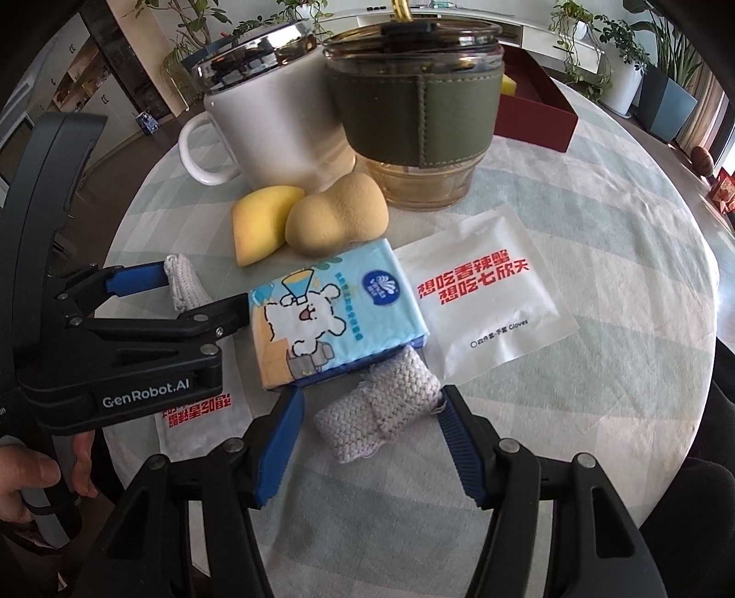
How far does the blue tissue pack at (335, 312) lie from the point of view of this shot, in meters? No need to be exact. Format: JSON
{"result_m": 0.12}
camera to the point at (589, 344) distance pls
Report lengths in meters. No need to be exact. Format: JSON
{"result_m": 0.12}
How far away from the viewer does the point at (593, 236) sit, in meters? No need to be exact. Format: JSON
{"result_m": 0.14}
